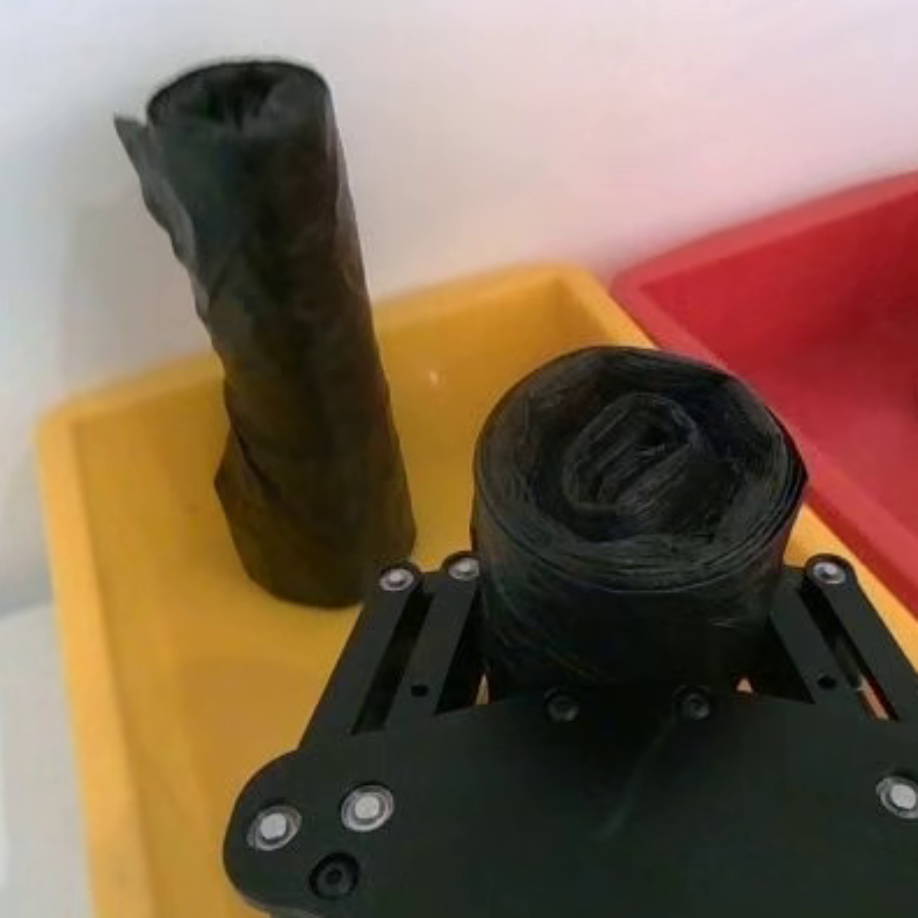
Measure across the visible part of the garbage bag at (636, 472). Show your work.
True size ≈ 4.9 cm
Opposite edges: (632, 350), (645, 684)
Size in the image = sqrt((645 - 632)^2 + (684 - 350)^2) = 334 px
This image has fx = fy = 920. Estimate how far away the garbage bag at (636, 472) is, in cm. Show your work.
Depth = focal length * true size / size in the image = 920 * 4.9 / 334 = 13.5 cm
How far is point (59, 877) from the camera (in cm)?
23.5
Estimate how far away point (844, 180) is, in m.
0.38
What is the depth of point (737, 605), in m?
0.13
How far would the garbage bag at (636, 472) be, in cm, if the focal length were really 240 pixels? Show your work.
Depth = focal length * true size / size in the image = 240 * 4.9 / 334 = 3.5 cm
